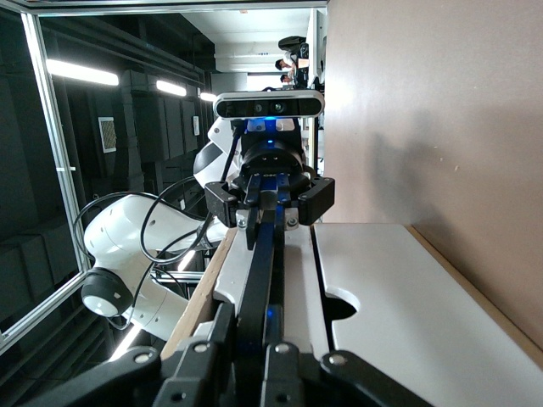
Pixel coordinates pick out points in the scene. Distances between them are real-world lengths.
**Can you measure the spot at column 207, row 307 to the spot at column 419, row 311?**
About 137 mm.

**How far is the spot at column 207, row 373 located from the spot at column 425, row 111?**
About 327 mm.

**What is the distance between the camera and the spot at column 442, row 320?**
About 194 mm.

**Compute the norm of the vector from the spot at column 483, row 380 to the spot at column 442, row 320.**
About 45 mm.

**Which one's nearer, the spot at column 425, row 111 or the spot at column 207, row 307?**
The spot at column 207, row 307.

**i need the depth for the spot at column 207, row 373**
About 104 mm.

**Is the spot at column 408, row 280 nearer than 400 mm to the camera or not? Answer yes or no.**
Yes.

